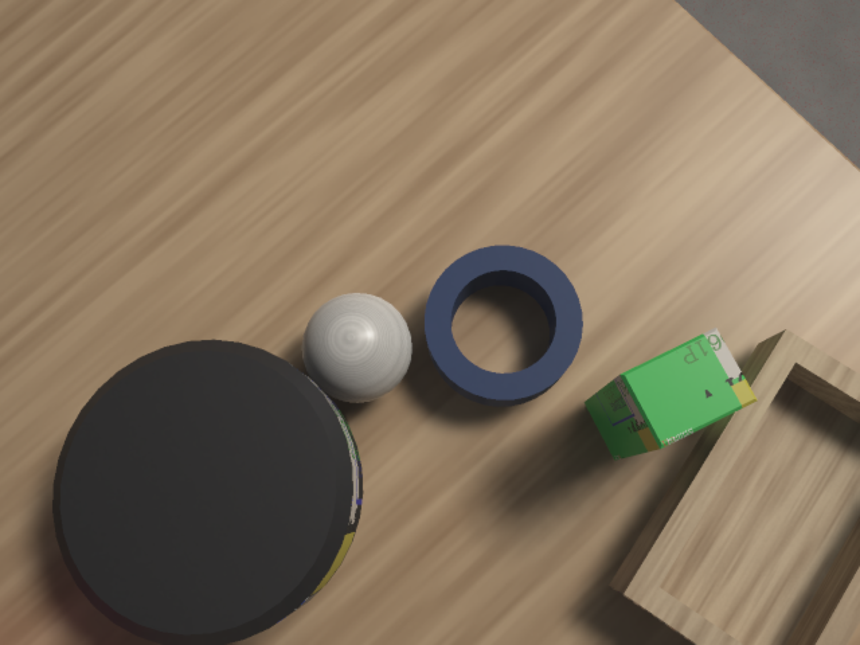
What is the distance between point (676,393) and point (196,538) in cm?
13cm

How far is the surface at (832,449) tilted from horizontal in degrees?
0 deg

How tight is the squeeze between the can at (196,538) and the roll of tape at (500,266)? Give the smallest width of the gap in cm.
3cm

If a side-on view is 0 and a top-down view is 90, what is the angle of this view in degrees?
78 deg

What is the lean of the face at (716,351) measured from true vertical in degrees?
89 deg

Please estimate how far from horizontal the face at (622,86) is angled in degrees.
0 deg

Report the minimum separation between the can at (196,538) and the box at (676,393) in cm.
7cm

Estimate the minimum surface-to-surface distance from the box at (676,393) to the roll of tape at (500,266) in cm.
1cm

